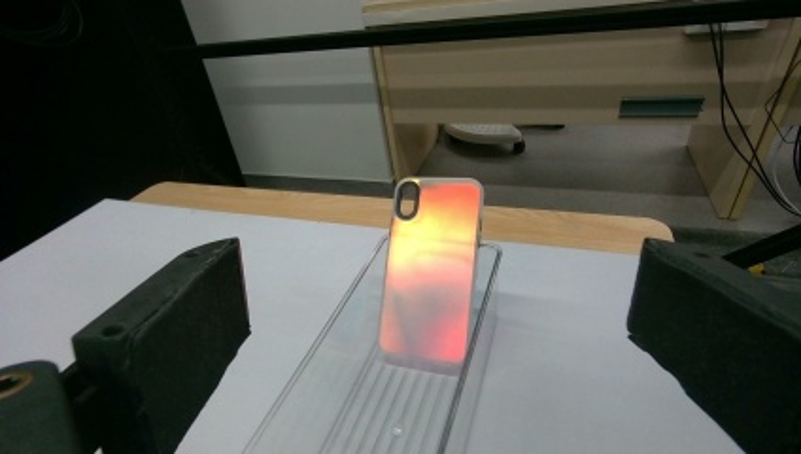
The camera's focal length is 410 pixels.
### longest dimension the phone seen at [435, 231]
A: 14.8 centimeters
B: 26.6 centimeters
A: 14.8 centimeters

